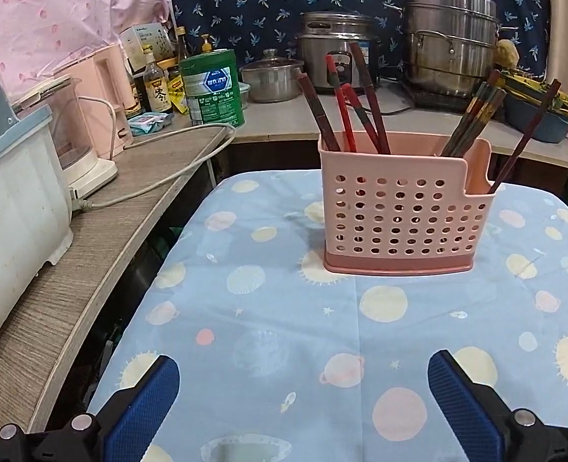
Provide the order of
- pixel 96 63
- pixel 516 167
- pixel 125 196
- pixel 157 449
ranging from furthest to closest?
pixel 516 167, pixel 96 63, pixel 125 196, pixel 157 449

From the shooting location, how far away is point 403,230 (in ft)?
0.979

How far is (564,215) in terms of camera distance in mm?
386

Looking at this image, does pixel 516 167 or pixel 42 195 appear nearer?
pixel 42 195

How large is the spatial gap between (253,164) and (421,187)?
52.5 centimetres

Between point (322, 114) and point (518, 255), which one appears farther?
point (518, 255)

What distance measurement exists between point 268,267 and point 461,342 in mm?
233

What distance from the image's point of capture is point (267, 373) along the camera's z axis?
0.259m

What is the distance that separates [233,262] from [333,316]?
147mm

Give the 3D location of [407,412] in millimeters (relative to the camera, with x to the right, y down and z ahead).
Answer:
(102, 149, 209)

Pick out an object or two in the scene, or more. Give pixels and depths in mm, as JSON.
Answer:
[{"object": "pink utensil holder", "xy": [401, 215], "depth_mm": 288}, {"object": "planet-print blue tablecloth", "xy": [300, 341], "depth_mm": 282}]

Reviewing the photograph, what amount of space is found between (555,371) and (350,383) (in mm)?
220

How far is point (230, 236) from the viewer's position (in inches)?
16.67

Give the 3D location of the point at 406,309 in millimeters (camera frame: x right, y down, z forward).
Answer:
(126, 79, 293)

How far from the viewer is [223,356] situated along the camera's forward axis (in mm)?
278

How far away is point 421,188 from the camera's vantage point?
0.873 feet

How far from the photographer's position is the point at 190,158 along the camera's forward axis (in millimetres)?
508

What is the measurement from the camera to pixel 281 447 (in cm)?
20.2
